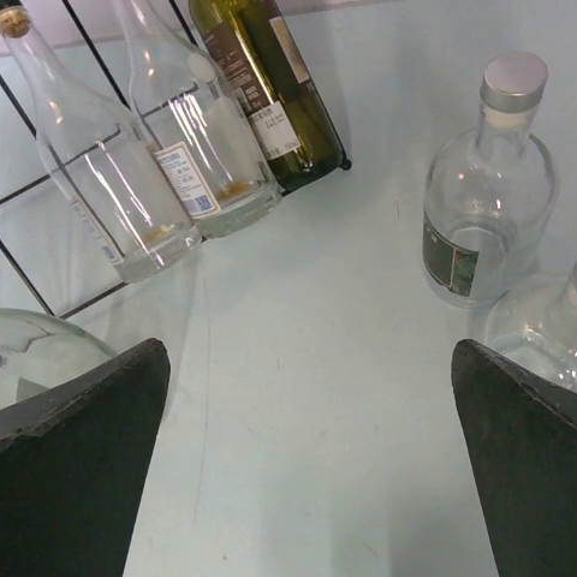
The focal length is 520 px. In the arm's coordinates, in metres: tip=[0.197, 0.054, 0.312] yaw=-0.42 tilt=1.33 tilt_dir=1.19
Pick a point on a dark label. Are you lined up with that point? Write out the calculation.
Dark label: pixel (448, 261)
Spot straight below the gripper: (378, 467)
Gap right in the picture ≈ 0.068 m
Gap up in the picture ≈ 0.141 m
Picture right, in the arm's axes = (cos(yaw), sin(yaw)) = (cos(-0.42), sin(-0.42)) = (0.913, -0.408)
Picture up, in the arm's axes = (-sin(yaw), cos(yaw)) = (0.408, 0.913)
Move = gap right × picture right + gap up × picture up = 0.068 × (0.913, -0.408) + 0.141 × (0.408, 0.913) = (0.120, 0.101) m
Goal = tip + move = (0.197, 0.054) + (0.120, 0.101) = (0.317, 0.155) m
Length of the move = √(0.120² + 0.101²) = 0.157 m
Lined up (within 0.02 m)? 0.157 ≥ 0.02, so no
